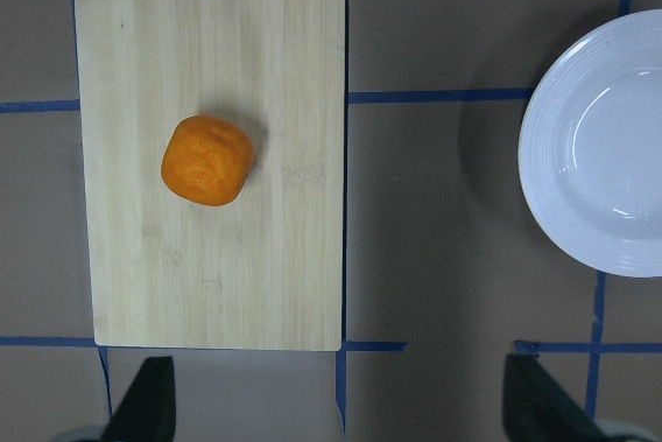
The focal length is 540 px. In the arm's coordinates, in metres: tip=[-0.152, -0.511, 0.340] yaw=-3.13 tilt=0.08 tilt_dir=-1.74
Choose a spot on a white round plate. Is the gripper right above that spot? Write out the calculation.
White round plate: pixel (590, 135)
Spot straight below the gripper: (304, 224)
Offset right in the image ≈ 0.257 m
Offset up in the image ≈ 0.076 m
Image right, in the arm's axes = (cos(yaw), sin(yaw)) = (cos(-3.13), sin(-3.13)) = (-1.000, -0.012)
Image up, in the arm's axes = (-sin(yaw), cos(yaw)) = (0.012, -1.000)
Move = offset right × image right + offset up × image up = 0.257 × (-1.000, -0.012) + 0.076 × (0.012, -1.000) = (-0.256, -0.079) m
New position = tip + move = (-0.152, -0.511) + (-0.256, -0.079) = (-0.408, -0.590) m
Length of the move = √((-0.256)² + (-0.079)²) = 0.268 m
Lined up (within 0.02 m)? 0.268 ≥ 0.02, so no
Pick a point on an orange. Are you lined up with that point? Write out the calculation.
Orange: pixel (210, 155)
Spot straight below the gripper: (304, 224)
Offset right in the image ≈ -0.072 m
Offset up in the image ≈ 0.065 m
Image right, in the arm's axes = (cos(yaw), sin(yaw)) = (cos(-3.13), sin(-3.13)) = (-1.000, -0.012)
Image up, in the arm's axes = (-sin(yaw), cos(yaw)) = (0.012, -1.000)
Move = offset right × image right + offset up × image up = -0.072 × (-1.000, -0.012) + 0.065 × (0.012, -1.000) = (0.073, -0.064) m
New position = tip + move = (-0.152, -0.511) + (0.073, -0.064) = (-0.079, -0.575) m
Length of the move = √(0.073² + (-0.064)²) = 0.097 m
Lined up (within 0.02 m)? 0.097 ≥ 0.02, so no
